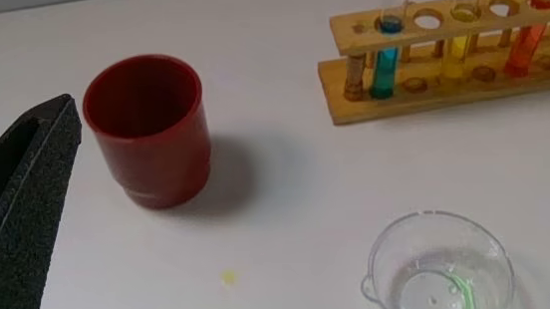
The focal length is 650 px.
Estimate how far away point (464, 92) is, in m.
0.520
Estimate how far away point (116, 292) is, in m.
0.440
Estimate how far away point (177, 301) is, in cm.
43.3
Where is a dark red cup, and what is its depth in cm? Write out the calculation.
Location: (142, 102)
Edge pixels: (135, 57), (159, 209)
Size in the image = √((159 − 135)² + (209 − 57)²) = 154 px
Real size ≈ 11.1 cm
Depth = focal length × real size ÷ size in the image = 650 × 11.1 ÷ 154 = 46.9 cm
